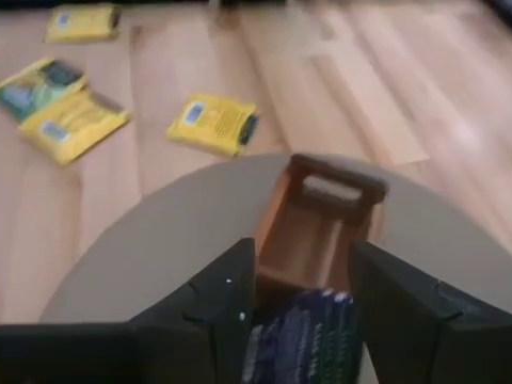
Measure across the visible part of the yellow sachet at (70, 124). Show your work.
Actual size ≈ 7.5 cm
Opposite edges: (38, 147), (106, 99)
Size in the image = √((106 - 38)² + (147 - 99)²) = 83 px
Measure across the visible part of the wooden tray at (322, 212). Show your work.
Actual size ≈ 8.5 cm
Opposite edges: (298, 290), (338, 168)
Size in the image = √((338 - 298)² + (290 - 168)²) = 128 px
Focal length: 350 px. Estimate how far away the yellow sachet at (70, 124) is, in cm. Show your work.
Distance = focal length × actual size / size in the image = 350 × 7.5 / 83 = 31.6 cm
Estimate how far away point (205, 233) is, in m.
0.271
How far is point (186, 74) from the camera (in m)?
0.376
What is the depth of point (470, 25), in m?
0.495
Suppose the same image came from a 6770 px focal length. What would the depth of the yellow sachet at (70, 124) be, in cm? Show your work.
Distance = focal length × actual size / size in the image = 6770 × 7.5 / 83 = 611.7 cm
